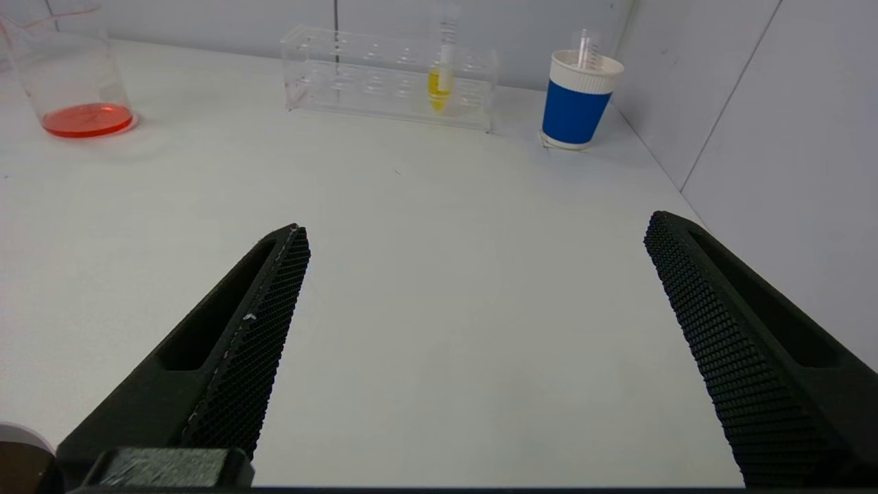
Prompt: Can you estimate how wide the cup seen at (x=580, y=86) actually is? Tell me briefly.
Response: Best guess: 64 mm.

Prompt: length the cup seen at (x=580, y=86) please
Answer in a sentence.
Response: That's around 89 mm.

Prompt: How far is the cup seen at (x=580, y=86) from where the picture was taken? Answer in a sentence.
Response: That's 461 mm.

